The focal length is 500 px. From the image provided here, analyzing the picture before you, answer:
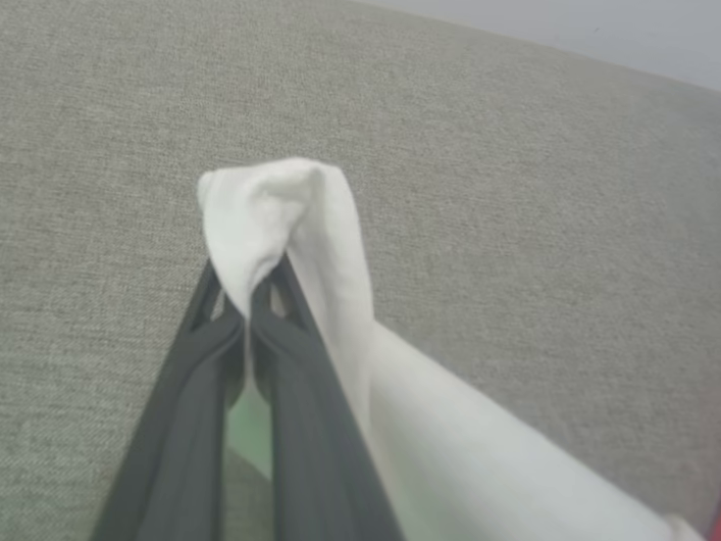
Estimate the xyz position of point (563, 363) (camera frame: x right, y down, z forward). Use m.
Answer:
(0.070, 0.032, 0.196)

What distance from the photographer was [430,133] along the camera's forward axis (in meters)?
0.255

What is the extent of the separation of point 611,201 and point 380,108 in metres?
0.122

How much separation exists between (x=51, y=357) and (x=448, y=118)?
217mm

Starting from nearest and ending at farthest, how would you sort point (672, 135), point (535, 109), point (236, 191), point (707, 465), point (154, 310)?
point (236, 191) → point (154, 310) → point (707, 465) → point (535, 109) → point (672, 135)

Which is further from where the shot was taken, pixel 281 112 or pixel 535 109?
pixel 535 109

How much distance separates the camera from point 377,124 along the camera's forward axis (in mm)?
245

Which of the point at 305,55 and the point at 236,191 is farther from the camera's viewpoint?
the point at 305,55

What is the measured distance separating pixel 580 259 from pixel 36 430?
8.37 inches

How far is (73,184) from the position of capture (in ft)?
0.543

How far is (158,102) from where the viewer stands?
0.205 meters

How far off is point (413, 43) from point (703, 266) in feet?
0.649

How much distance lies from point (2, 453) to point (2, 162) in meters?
0.104

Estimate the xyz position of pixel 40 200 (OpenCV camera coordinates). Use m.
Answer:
(-0.111, -0.024, 0.157)

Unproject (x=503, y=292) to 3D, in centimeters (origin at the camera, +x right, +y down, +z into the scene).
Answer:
(5.3, 0.8, 20.5)

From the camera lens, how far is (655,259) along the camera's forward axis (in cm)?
25.0

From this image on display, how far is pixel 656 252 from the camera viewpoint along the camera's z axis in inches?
9.94

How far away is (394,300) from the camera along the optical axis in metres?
0.185

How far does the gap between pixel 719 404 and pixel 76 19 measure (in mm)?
329

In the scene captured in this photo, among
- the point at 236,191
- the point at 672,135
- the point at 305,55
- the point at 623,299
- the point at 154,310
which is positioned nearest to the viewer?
the point at 236,191

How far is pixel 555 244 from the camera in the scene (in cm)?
23.2

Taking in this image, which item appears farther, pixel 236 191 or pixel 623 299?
pixel 623 299

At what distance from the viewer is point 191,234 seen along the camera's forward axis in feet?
0.562
